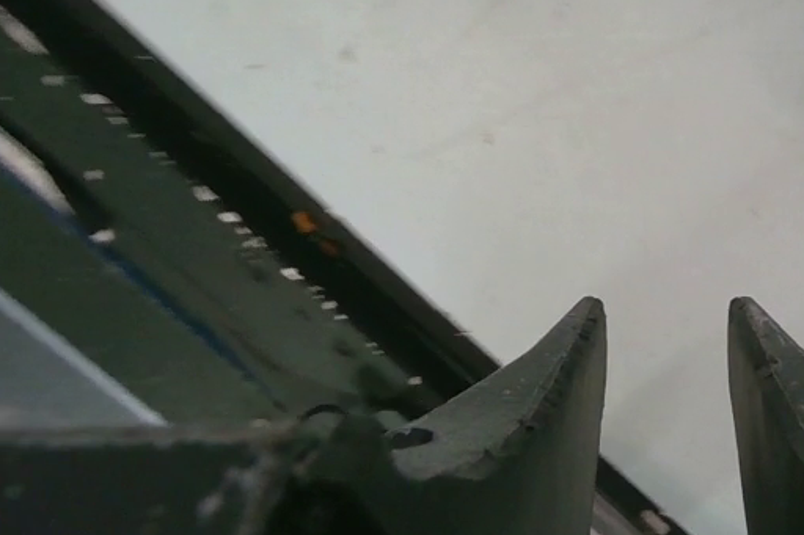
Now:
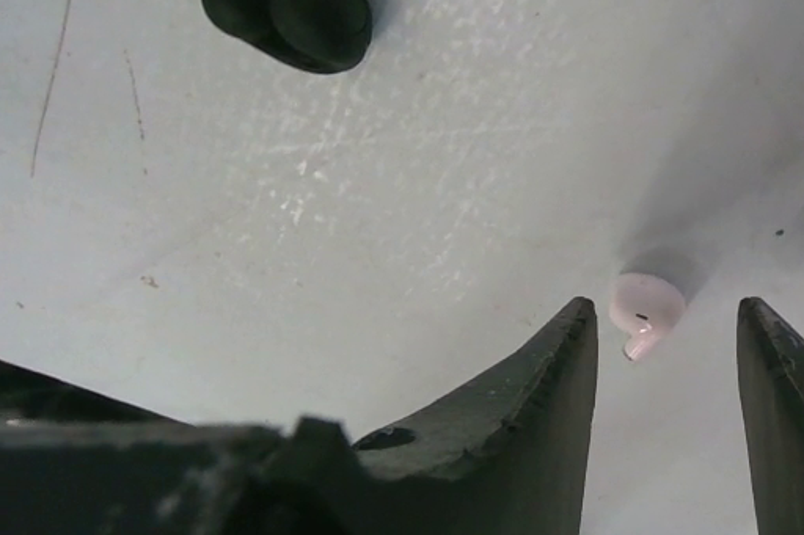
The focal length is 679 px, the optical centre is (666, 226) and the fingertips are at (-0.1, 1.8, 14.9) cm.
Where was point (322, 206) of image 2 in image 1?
[650, 86]
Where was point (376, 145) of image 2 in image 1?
[710, 41]
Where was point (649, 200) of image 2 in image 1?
out of view
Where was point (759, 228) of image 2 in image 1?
out of view
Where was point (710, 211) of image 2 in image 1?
out of view
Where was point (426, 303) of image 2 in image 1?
[683, 184]
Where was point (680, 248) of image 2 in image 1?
out of view
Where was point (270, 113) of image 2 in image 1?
[654, 7]
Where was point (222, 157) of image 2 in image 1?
[602, 38]
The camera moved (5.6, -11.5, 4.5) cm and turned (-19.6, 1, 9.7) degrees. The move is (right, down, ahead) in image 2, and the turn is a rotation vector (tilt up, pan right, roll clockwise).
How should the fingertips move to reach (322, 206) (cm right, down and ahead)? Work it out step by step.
Match in image 1: (650, 86)
Lens distortion: small
With the camera's turn undone = (650, 86) rotated by (19.6, -1, -9.7) degrees = (586, -178)
Disparity in y = -178 − 206 = -384 px
Pixels from centre = -178 − 226 = -404 px
Depth = (focal length × move down − pixels from centre × move ahead) / disparity = (679 × (-11.5) − (-404) × 4.5) / (-384) = (-7808.5 − (-1818)) / (-384) = -5990.5 / (-384) = 15.6 cm
Right of the camera = (x − centre x) × depth / focal length = (322 − 666) × 15.6 / 679 = -7.9 cm
Down from the camera = (y − centre y) × depth / focal length = (206 − 226) × 15.6 / 679 = -0.5 cm
From the fingertips = (right, down, depth) − fingertips = (-7.9, -0.5, 15.6) − (-0.1, 1.8, 14.9) = (-7.8, -2.3, 0.7) cm
Between the fingers? no
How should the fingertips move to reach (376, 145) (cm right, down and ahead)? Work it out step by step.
Match in image 1: (710, 41)
Lens distortion: small
With the camera's turn undone = (710, 41) rotated by (19.6, -1, -9.7) degrees = (645, -250)
Disparity in y = -250 − 145 = -395 px
Pixels from centre = -250 − 226 = -476 px
Depth = (focal length × move down − pixels from centre × move ahead) / disparity = (679 × (-11.5) − (-476) × 4.5) / (-395) = (-7808.5 − (-2142)) / (-395) = -5666.5 / (-395) = 14.3 cm
Right of the camera = (x − centre x) × depth / focal length = (376 − 666) × 14.3 / 679 = -6.1 cm
Down from the camera = (y − centre y) × depth / focal length = (145 − 226) × 14.3 / 679 = -1.7 cm
From the fingertips = (right, down, depth) − fingertips = (-6.1, -1.7, 14.3) − (-0.1, 1.8, 14.9) = (-6.0, -3.5, -0.6) cm
Between the fingers? no
